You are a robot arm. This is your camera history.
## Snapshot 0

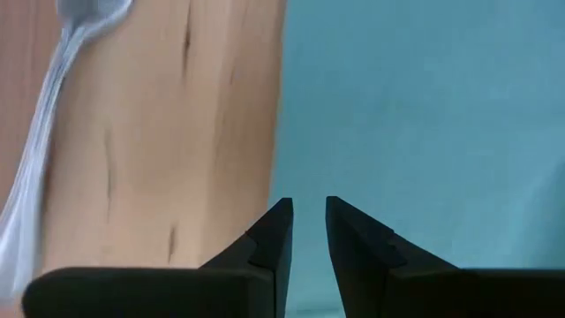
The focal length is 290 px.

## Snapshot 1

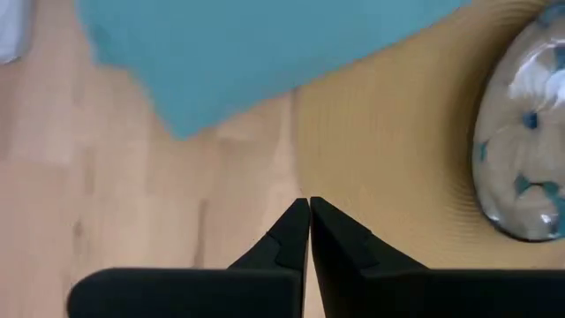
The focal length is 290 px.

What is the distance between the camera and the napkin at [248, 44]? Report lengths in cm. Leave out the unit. 18.4
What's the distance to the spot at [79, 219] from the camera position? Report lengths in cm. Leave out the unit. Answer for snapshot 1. 18.6
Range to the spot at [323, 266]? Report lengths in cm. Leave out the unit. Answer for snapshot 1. 8.7
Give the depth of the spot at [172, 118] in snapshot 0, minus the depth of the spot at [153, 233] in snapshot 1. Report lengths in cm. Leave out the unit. -7.7
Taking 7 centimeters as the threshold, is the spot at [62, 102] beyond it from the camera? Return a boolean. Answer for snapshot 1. true
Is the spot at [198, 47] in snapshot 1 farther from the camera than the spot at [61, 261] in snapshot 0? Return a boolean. true
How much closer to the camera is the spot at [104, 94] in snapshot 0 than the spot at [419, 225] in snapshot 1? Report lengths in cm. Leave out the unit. 13.5
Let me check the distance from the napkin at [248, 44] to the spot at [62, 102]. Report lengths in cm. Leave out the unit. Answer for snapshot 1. 11.7
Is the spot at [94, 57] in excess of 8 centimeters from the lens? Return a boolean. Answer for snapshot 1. true
